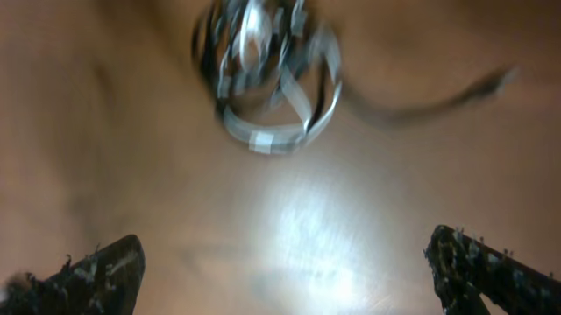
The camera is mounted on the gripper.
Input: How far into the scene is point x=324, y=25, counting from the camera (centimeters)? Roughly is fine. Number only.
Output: 25
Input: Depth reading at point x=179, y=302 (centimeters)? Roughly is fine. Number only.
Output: 36
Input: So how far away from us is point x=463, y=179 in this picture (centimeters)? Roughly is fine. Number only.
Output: 23
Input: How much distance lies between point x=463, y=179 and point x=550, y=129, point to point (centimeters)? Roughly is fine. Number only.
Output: 7
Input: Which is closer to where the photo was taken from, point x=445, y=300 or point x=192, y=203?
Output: point x=445, y=300
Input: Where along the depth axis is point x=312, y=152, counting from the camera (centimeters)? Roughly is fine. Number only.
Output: 27
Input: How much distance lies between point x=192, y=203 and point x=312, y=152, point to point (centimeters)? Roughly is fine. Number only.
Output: 16
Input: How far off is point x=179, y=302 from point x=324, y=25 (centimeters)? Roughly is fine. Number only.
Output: 37
